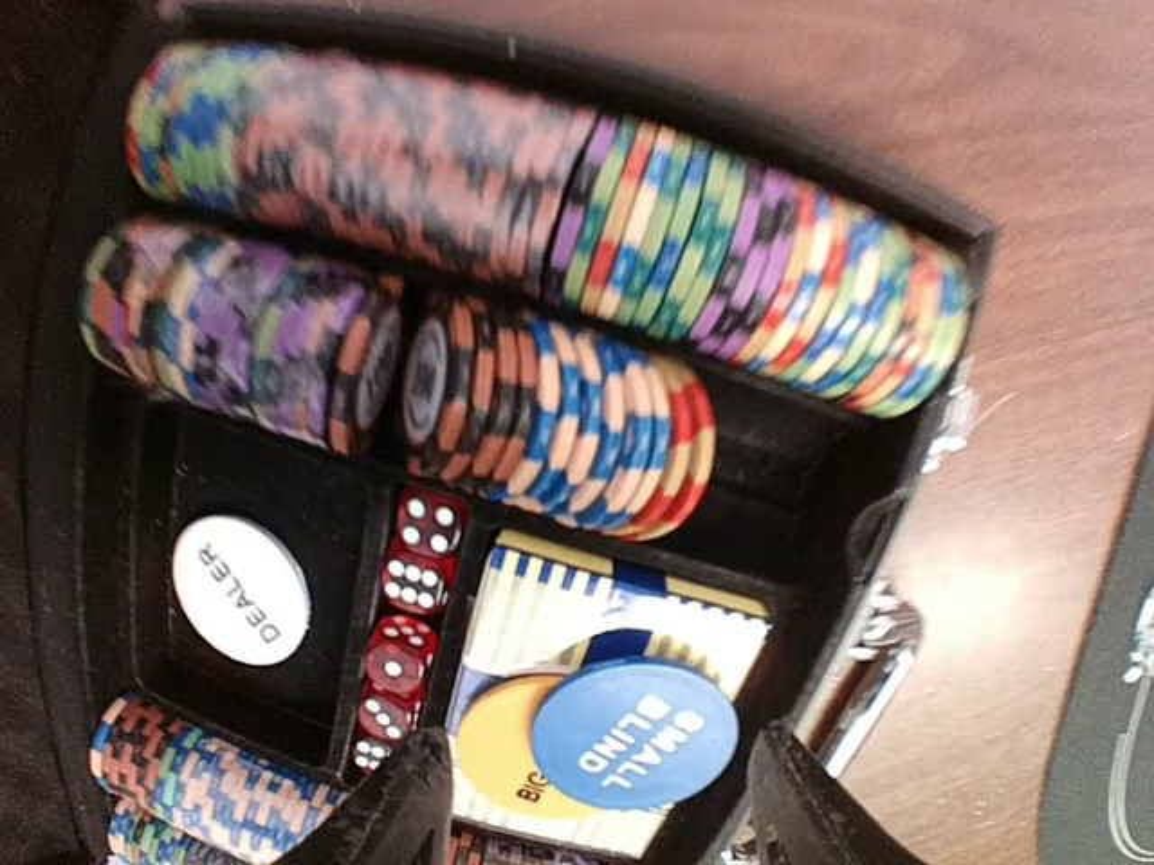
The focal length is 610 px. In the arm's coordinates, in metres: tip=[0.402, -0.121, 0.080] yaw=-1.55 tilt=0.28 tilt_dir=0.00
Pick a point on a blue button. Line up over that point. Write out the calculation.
Blue button: at (635, 730)
Going straight down, the gripper lands at: (600, 664)
Error right in the image ≈ 0.008 m
Error up in the image ≈ -0.018 m
Image right, in the arm's axes = (cos(yaw), sin(yaw)) = (cos(-1.55), sin(-1.55)) = (0.021, -1.000)
Image up, in the arm's axes = (-sin(yaw), cos(yaw)) = (1.000, 0.021)
Move = error right · image right + error up · image up = 0.008 · (0.021, -1.000) + (-0.018) · (1.000, 0.021) = (-0.018, -0.008) m
New position = tip + move = (0.402, -0.121) + (-0.018, -0.008) = (0.384, -0.129) m
Distance to move = √((-0.018)² + (-0.008)²) = 0.01970 m
Lined up before moving (within 0.02 m)? 0.01970 < 0.02, so yes
